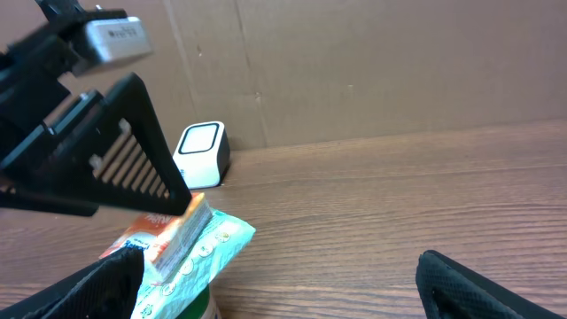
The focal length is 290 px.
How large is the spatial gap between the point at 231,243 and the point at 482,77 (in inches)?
21.42

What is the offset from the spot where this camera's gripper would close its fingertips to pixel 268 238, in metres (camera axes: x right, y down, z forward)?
(-0.016, 0.071, 0.283)

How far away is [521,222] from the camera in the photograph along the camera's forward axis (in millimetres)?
325

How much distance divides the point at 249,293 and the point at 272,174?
25.8 cm

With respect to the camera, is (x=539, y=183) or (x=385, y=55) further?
(x=385, y=55)

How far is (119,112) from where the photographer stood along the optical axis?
0.133 m

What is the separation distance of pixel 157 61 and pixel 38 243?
0.398m

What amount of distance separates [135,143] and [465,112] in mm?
599

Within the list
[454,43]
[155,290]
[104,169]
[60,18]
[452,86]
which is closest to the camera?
[104,169]

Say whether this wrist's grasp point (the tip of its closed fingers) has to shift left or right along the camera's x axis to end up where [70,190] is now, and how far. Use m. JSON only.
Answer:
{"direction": "left", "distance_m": 0.086}

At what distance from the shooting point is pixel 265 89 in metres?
0.600

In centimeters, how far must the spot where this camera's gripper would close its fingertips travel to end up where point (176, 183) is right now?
9.9

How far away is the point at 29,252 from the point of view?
0.447 meters

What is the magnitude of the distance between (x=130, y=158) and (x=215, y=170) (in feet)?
1.201

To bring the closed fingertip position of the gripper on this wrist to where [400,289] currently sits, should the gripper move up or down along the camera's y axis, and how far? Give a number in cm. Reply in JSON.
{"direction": "down", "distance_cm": 9.3}

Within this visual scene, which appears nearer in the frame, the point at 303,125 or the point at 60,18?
the point at 60,18

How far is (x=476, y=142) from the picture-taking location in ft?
1.663

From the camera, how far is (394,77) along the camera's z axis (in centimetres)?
54.7

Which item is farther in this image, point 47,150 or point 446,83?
point 446,83

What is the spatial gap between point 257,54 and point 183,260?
453 mm

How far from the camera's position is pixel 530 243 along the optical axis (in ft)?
0.980

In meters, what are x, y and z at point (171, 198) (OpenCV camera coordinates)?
(-0.064, 0.024, 0.169)

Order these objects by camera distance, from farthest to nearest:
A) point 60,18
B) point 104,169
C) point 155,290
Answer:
point 155,290 → point 60,18 → point 104,169

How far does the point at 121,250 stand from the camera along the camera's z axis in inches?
3.42

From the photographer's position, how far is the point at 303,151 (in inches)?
23.84

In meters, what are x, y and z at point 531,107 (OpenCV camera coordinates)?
(0.467, -0.095, 0.531)

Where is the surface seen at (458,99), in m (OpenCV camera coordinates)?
(0.339, -0.112, 0.546)
